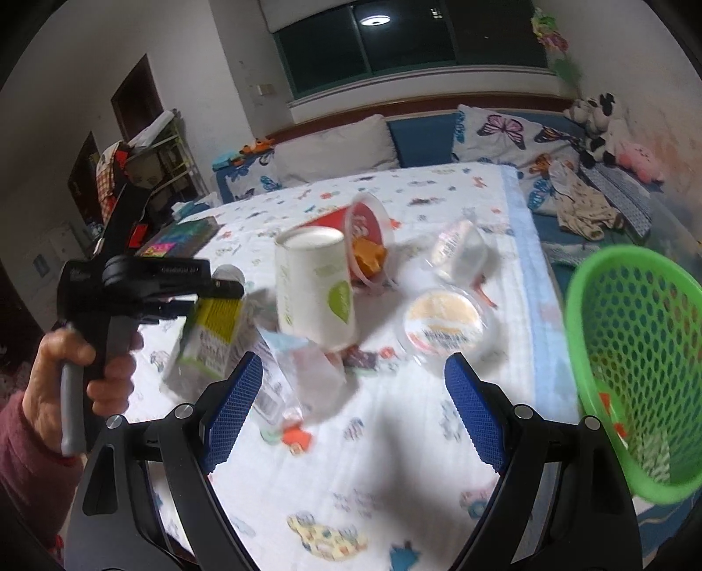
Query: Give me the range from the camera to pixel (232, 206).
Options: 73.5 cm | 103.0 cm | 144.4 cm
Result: 73.5 cm
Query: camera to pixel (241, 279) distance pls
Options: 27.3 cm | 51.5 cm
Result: 27.3 cm
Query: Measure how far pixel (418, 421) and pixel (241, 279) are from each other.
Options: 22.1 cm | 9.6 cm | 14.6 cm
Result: 22.1 cm
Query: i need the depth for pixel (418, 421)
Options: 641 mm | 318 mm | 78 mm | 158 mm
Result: 158 mm
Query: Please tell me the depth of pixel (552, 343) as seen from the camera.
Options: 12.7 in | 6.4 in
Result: 6.4 in
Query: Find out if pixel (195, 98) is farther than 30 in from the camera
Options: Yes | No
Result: Yes
